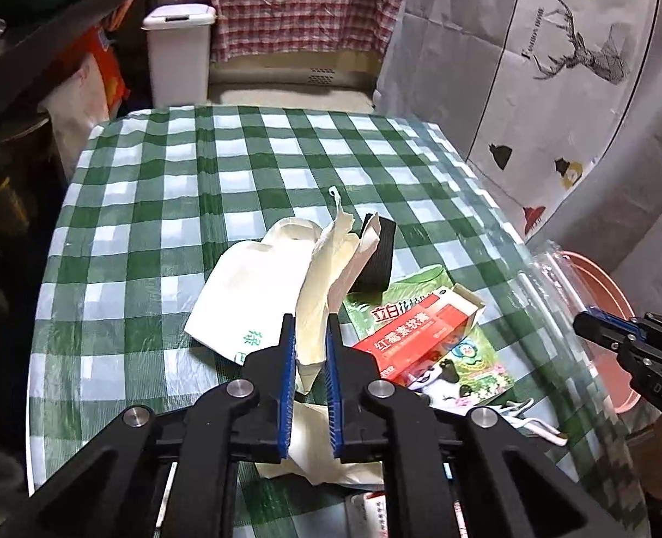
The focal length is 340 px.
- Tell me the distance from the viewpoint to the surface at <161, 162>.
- The depth is 29.2 centimeters.
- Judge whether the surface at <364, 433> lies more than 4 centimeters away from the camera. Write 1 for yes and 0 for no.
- 1
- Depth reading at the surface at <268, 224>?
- Looks like 27.4 centimeters.
